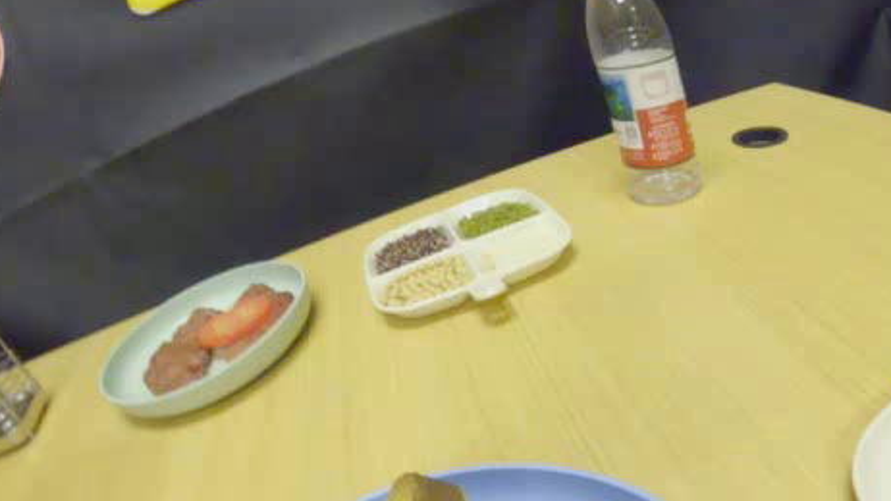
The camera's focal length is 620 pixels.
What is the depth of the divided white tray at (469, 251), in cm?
51.0
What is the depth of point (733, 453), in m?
0.24
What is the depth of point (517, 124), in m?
0.78
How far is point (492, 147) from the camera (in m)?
0.79
